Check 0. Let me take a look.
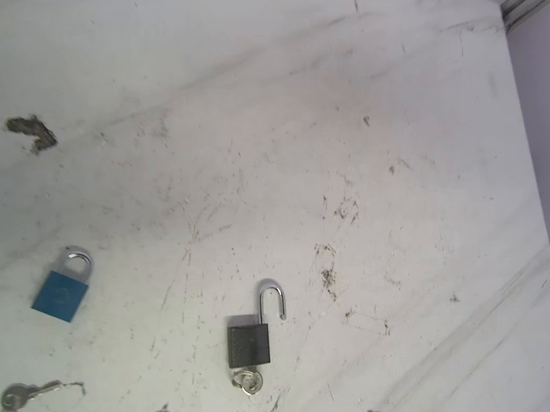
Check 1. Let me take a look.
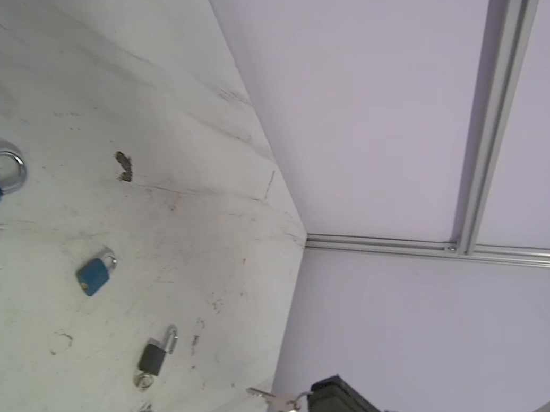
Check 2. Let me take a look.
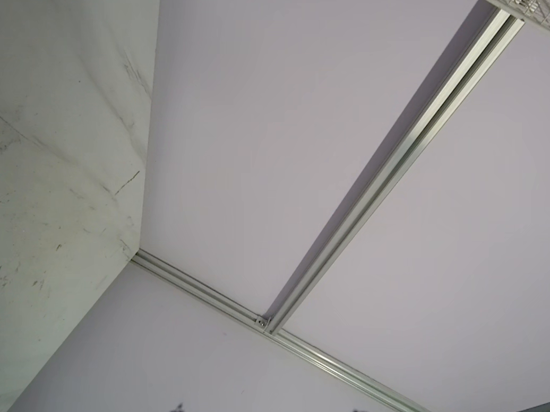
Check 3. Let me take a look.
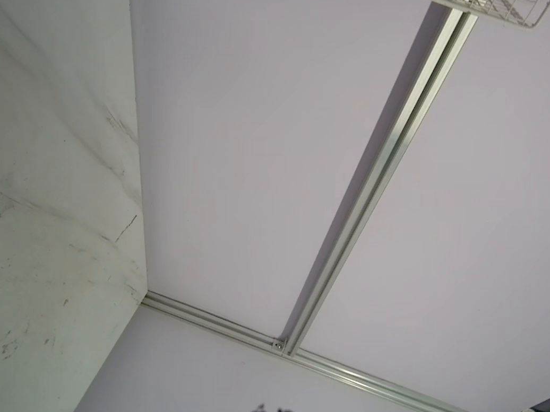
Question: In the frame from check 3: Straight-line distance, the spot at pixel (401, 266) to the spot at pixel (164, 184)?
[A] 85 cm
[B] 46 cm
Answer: [B]

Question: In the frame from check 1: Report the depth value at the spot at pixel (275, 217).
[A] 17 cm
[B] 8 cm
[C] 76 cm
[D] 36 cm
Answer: [C]

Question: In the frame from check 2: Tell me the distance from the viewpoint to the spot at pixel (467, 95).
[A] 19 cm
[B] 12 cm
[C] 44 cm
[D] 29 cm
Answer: [C]

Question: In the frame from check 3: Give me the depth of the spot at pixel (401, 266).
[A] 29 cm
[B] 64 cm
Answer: [B]

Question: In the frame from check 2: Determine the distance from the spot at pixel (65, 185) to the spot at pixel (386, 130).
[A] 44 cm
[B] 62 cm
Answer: [A]

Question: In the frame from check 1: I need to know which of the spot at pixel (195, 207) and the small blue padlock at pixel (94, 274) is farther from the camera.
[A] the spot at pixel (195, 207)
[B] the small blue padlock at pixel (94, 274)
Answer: [A]

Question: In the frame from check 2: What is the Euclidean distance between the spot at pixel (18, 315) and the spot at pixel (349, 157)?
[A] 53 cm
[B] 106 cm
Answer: [A]

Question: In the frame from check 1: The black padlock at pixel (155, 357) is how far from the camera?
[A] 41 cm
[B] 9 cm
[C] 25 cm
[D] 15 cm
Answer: [A]

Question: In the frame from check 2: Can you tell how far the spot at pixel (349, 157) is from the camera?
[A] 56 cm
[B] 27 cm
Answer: [A]

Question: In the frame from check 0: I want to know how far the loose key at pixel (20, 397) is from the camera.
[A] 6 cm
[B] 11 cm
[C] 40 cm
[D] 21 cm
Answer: [D]

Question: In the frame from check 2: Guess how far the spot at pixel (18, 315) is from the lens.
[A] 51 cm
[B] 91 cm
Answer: [A]

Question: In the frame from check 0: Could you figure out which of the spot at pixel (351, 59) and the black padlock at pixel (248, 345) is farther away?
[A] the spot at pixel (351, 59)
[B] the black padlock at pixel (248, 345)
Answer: [A]

